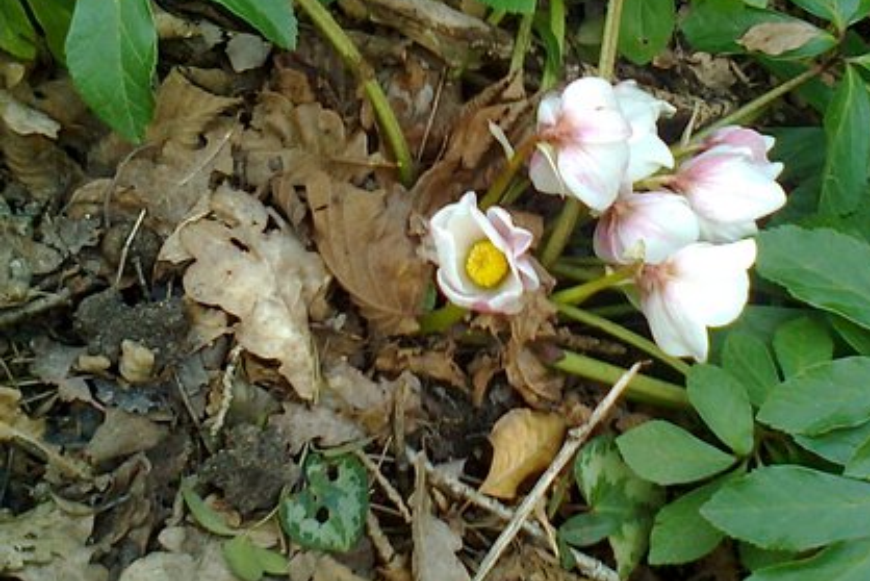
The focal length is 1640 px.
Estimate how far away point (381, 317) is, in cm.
65.4
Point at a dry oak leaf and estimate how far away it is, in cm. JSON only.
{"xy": [254, 282], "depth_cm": 62.8}
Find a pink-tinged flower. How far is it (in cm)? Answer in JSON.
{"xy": [581, 144], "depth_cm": 61.7}
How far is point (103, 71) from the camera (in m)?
0.555
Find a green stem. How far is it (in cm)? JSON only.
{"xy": [359, 71], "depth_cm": 65.1}
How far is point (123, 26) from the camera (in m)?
0.556
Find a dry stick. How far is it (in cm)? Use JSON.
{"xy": [550, 477], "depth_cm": 64.4}
